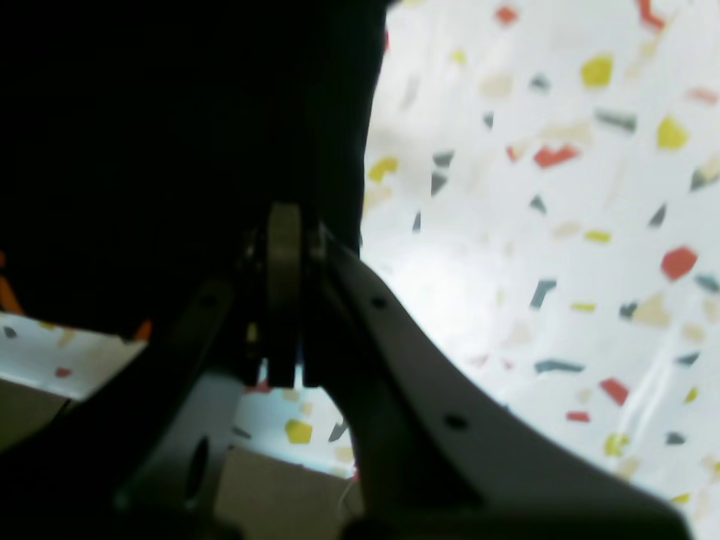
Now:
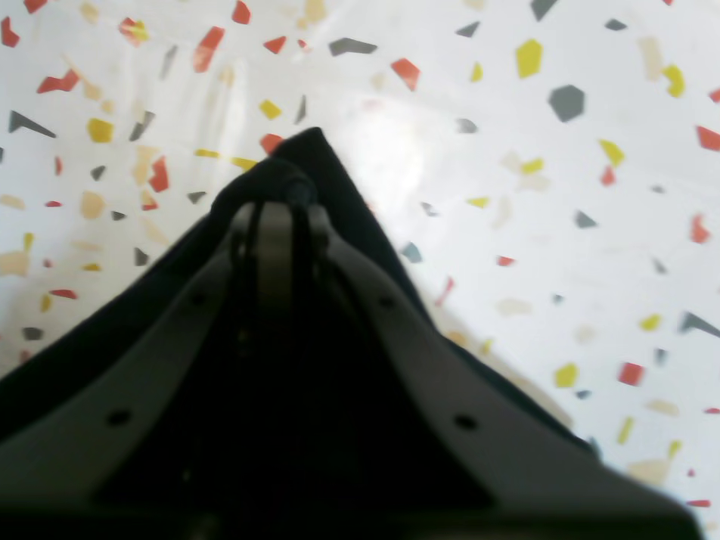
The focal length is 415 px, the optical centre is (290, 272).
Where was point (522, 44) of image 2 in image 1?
out of view
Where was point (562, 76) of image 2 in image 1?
out of view
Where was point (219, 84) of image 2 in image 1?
out of view
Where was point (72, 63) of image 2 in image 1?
out of view
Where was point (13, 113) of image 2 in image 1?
out of view
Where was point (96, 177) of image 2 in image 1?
out of view
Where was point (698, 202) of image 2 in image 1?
out of view
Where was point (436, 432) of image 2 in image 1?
on the gripper
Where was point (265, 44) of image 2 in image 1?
out of view
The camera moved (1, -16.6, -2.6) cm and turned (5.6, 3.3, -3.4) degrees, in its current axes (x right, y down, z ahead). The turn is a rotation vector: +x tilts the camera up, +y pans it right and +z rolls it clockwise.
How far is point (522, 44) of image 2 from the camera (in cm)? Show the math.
Match in image 1: out of view, so can't triangulate
Depth: about 16.5 cm
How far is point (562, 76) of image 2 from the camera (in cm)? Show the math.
Match in image 1: out of view, so can't triangulate
Depth: about 16.5 cm
